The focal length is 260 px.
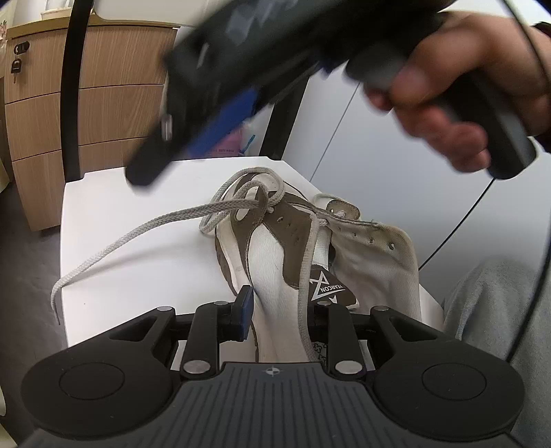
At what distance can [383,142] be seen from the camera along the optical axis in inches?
19.67

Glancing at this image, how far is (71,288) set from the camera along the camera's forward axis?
154 mm

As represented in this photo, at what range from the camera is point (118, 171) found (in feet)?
0.89

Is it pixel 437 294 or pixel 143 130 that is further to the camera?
pixel 143 130

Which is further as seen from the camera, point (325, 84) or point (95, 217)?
point (325, 84)

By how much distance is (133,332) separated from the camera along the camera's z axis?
7.5cm

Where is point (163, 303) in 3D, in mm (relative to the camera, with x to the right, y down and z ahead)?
(-83, 56, 182)

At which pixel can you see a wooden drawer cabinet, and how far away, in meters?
(96, 103), 0.431 meters

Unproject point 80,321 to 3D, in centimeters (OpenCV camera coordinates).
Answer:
(-13.8, 6.5, 14.0)

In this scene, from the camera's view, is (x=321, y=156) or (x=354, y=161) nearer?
(x=354, y=161)

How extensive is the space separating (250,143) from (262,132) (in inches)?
2.08

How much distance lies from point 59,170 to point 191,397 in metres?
0.68

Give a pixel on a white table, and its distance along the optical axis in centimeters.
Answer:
(121,269), 18.7 centimeters

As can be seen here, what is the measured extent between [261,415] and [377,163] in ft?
1.85

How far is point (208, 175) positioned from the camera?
0.33m

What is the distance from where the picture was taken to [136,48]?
1.302ft

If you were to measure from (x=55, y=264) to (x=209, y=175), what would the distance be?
565 millimetres

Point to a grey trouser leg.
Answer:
(489, 310)

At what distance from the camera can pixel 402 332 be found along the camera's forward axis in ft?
0.26

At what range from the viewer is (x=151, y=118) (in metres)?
0.55
